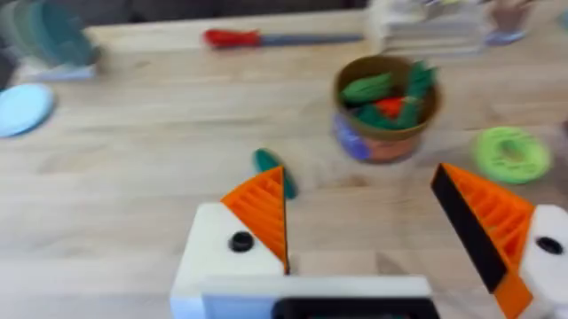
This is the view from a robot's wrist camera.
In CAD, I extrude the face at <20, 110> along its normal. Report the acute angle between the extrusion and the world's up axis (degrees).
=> 3°
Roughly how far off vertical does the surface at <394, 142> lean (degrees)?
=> 5°
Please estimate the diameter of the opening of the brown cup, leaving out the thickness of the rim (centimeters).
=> 13.0 centimetres
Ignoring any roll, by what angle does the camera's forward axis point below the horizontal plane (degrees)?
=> 60°
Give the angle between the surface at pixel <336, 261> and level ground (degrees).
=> 0°
